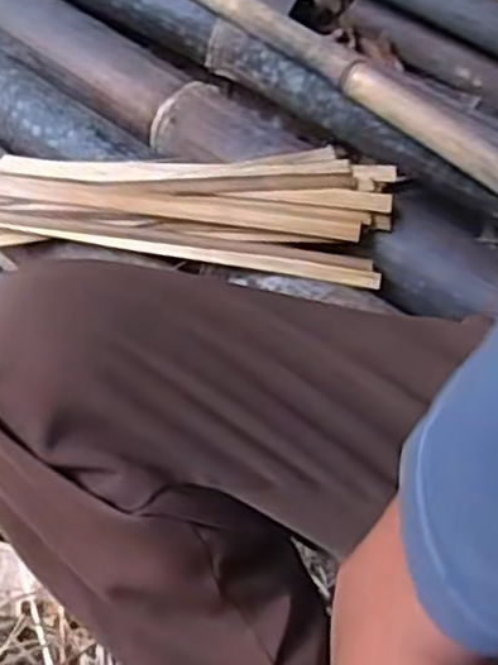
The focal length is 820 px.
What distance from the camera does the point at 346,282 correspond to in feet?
2.314

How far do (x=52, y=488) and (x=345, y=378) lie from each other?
0.149 m

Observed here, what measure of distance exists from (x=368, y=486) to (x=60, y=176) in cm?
44.4

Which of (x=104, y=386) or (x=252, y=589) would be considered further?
(x=252, y=589)

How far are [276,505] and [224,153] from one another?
48.7cm

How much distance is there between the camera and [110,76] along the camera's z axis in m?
0.841

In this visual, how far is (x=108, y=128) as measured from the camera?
79.2 centimetres

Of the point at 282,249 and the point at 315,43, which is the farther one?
the point at 315,43

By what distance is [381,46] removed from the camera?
1094mm

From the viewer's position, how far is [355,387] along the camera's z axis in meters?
0.403

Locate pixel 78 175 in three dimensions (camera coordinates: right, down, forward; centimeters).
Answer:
(-15.3, -14.1, 72.6)

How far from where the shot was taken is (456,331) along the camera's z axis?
45.0 cm

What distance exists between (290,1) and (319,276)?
0.522 meters

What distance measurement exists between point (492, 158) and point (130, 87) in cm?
36.0

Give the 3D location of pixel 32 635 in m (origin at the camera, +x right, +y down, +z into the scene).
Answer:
(-0.172, 0.240, 0.632)

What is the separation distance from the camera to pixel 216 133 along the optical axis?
0.808 m

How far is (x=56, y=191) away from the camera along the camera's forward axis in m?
0.712

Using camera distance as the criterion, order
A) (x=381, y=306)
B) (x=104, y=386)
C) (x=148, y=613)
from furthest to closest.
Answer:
(x=381, y=306) → (x=148, y=613) → (x=104, y=386)

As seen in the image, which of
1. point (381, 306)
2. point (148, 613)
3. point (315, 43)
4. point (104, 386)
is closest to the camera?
point (104, 386)

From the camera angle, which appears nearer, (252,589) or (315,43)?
(252,589)

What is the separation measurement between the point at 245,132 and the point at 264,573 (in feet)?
1.631

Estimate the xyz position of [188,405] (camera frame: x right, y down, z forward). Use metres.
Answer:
(-0.028, 0.034, 0.375)

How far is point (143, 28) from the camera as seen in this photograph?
95.2cm
